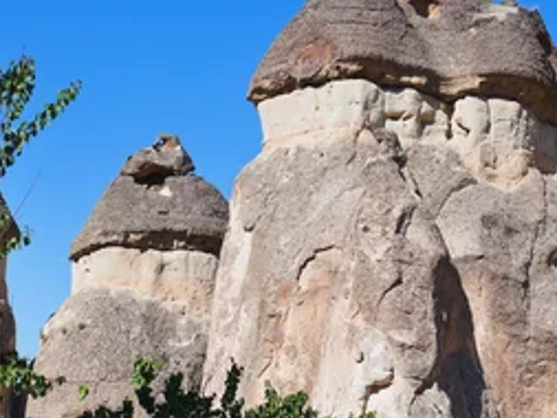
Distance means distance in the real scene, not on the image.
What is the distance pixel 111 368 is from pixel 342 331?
25.6 feet

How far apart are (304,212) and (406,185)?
70.1 inches

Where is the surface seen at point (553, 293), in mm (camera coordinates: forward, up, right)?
(21580, -1502, 4908)

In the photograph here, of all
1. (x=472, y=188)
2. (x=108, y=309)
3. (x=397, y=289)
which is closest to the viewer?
(x=397, y=289)

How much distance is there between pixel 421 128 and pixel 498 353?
14.5 feet

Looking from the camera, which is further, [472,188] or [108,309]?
[108,309]

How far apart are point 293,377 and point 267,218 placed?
3.28 m

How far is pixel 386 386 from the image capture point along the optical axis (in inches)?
716

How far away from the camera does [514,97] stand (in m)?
22.8

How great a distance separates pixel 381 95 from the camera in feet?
72.9

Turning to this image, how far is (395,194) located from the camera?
1999 cm

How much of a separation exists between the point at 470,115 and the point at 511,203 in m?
1.87

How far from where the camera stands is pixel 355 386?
18231 mm

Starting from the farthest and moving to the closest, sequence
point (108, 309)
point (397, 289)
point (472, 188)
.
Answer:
point (108, 309) > point (472, 188) > point (397, 289)

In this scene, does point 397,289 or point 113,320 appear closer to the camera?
point 397,289

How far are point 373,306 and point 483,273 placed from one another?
3.25 m

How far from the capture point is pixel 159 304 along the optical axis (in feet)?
87.2

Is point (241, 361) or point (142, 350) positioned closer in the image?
point (241, 361)

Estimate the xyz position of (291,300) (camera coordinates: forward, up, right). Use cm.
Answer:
(2016, -150, 22)

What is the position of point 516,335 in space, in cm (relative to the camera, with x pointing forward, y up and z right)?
(2102, -219, 413)

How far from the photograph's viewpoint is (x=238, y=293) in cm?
2167

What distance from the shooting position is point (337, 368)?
18688mm

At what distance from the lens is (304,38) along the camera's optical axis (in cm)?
2264
